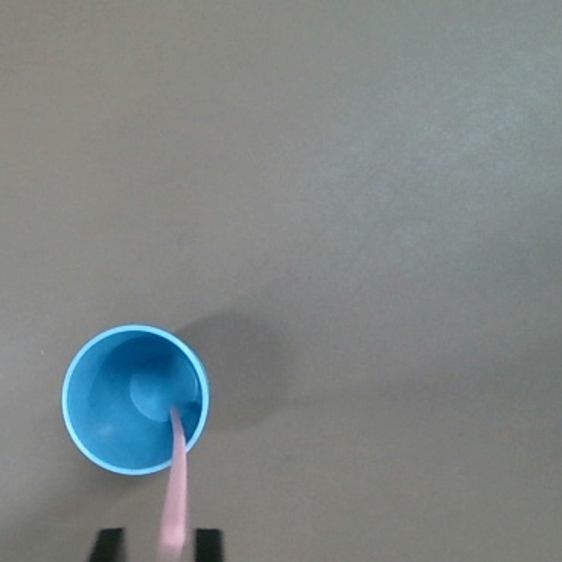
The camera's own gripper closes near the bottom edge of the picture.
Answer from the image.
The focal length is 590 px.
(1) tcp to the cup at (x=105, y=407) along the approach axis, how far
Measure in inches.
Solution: That'd be 8.2 in.
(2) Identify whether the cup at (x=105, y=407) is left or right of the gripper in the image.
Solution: Looks like left.
